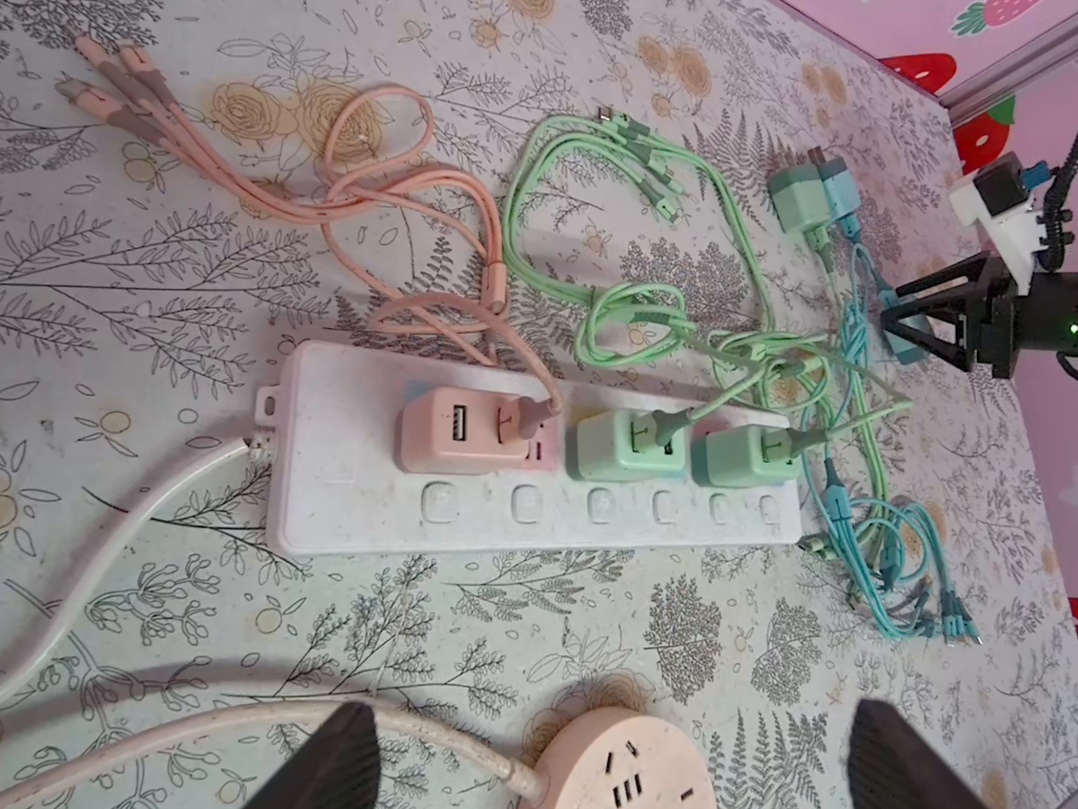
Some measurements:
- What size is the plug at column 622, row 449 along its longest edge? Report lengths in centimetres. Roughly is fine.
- 5 cm
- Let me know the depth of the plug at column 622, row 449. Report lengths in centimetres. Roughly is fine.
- 28 cm
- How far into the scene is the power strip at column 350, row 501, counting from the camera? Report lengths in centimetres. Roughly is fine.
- 25 cm
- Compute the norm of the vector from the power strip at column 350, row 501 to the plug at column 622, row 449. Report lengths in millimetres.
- 112 mm
